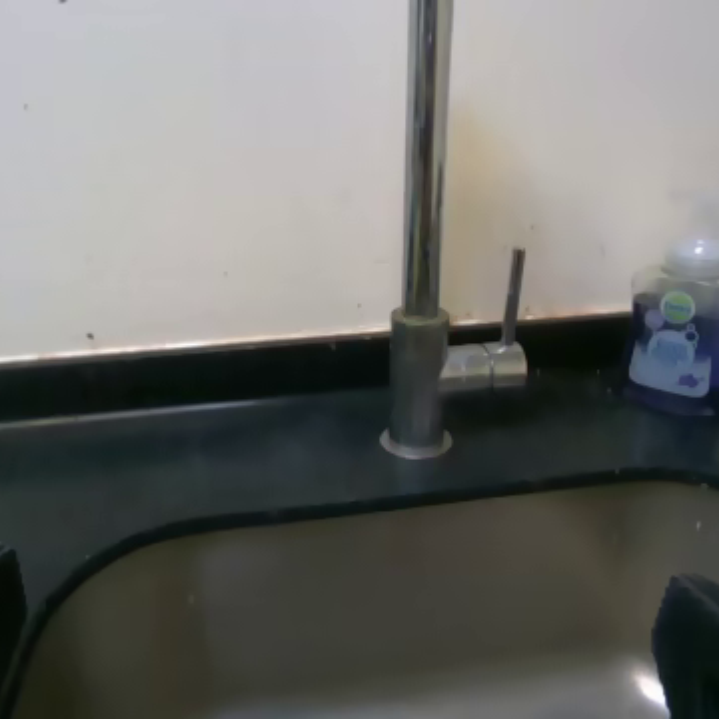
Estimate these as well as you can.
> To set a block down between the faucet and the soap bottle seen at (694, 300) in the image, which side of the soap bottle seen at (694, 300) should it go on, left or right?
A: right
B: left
B: left
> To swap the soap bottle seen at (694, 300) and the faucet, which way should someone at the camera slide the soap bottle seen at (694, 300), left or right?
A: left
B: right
A: left
